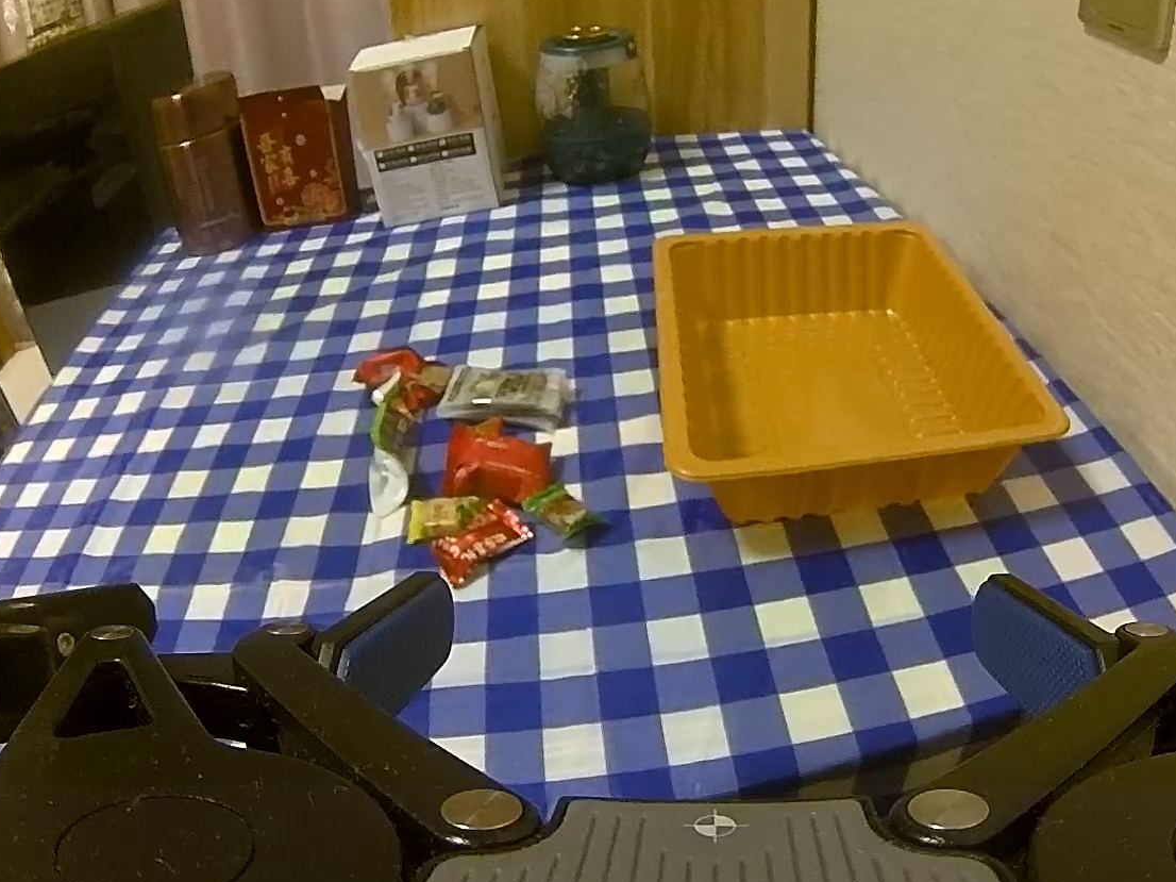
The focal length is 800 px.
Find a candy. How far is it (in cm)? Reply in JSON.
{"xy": [553, 505], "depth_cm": 44.2}
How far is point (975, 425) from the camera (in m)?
0.480
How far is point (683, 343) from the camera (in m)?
0.505
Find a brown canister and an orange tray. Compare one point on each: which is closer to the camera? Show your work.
Brown canister: pixel (198, 131), depth: about 71.8 cm
Orange tray: pixel (836, 370), depth: about 56.1 cm
Compare the depths: 56.1 < 71.8
Answer: orange tray
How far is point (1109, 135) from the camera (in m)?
0.443
